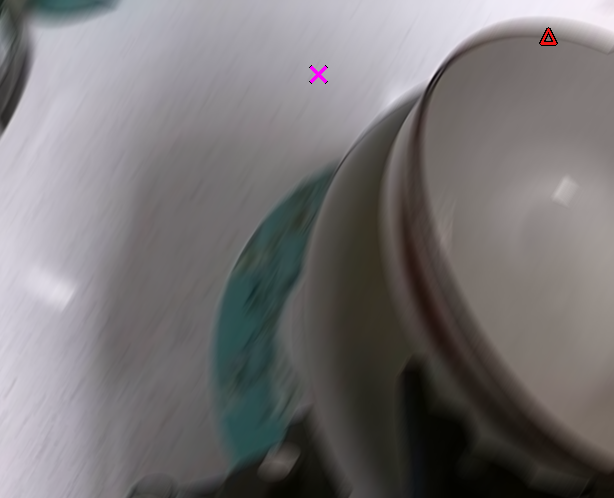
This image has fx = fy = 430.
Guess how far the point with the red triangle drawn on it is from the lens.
Around 3in.

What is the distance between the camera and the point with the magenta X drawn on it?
Around 11in.

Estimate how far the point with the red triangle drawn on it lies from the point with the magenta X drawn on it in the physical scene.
Around 8in.

